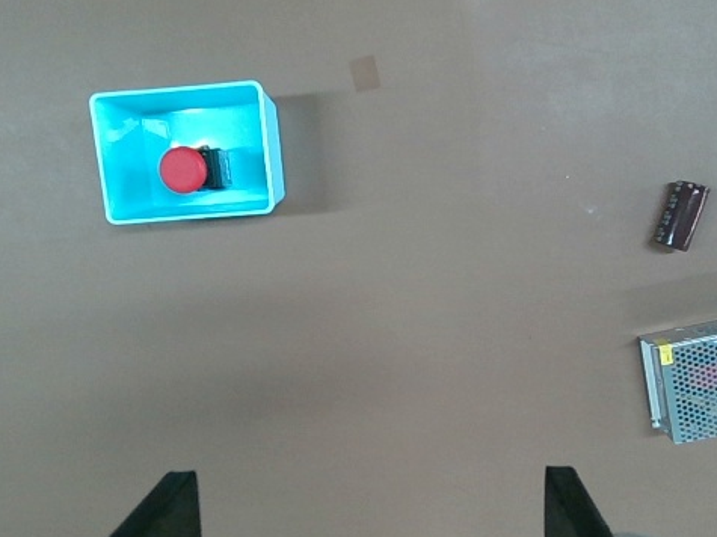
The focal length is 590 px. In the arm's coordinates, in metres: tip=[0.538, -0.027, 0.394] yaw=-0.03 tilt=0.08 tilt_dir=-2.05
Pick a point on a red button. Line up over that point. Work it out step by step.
Red button: pixel (184, 169)
Spot straight below the gripper: (416, 260)
Gap right in the picture ≈ -0.185 m
Gap up in the picture ≈ 0.088 m
Picture right, in the arm's axes = (cos(yaw), sin(yaw)) = (cos(-0.03), sin(-0.03)) = (1.000, -0.030)
Picture up, in the arm's axes = (-sin(yaw), cos(yaw)) = (0.030, 1.000)
Move = gap right × picture right + gap up × picture up = -0.185 × (1.000, -0.030) + 0.088 × (0.030, 1.000) = (-0.182, 0.094) m
New position = tip + move = (0.538, -0.027) + (-0.182, 0.094) = (0.356, 0.067) m
Distance to move = √((-0.182)² + 0.094²) = 0.205 m
Lined up to begin with (within 0.02 m)? 0.205 ≥ 0.02, so no
